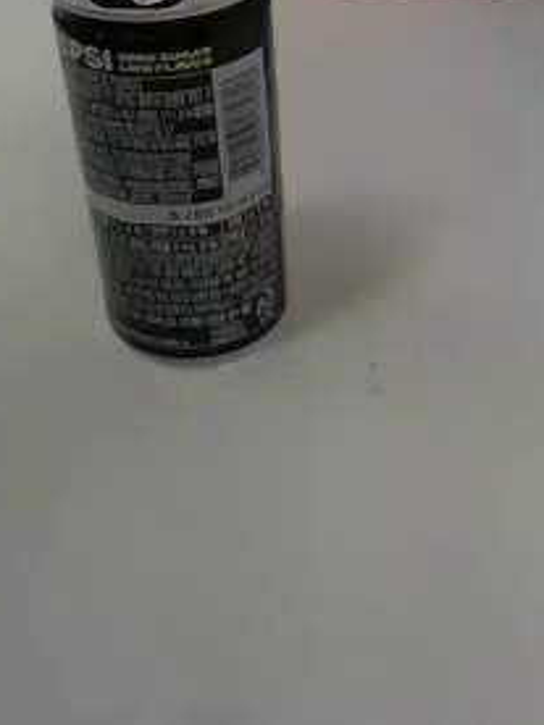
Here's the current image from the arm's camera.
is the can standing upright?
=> Yes, it's standing upright.
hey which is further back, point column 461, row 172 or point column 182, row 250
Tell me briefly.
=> Point column 461, row 172 is the farther one.
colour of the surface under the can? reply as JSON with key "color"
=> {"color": "light grey"}
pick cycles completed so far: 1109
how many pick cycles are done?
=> 1109 pick cycles
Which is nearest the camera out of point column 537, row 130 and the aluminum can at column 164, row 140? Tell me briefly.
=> The aluminum can at column 164, row 140.
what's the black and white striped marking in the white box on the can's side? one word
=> Barcode
